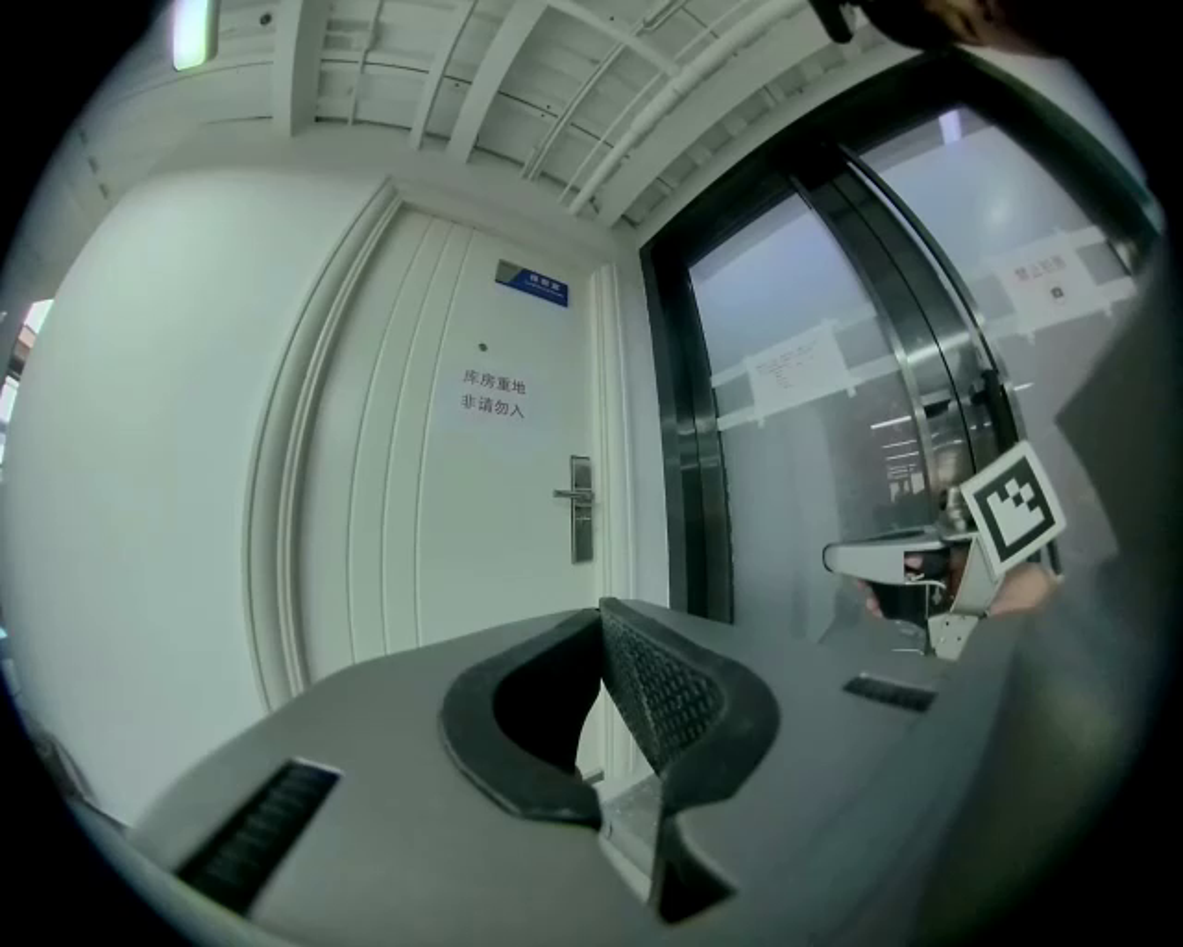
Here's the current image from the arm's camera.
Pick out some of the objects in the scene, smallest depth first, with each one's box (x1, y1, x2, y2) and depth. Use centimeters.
white door: [299, 209, 601, 681], 70.8 cm
white paper sign: [444, 364, 534, 425], 76.1 cm
white paper sign: [745, 322, 852, 420], 77.8 cm

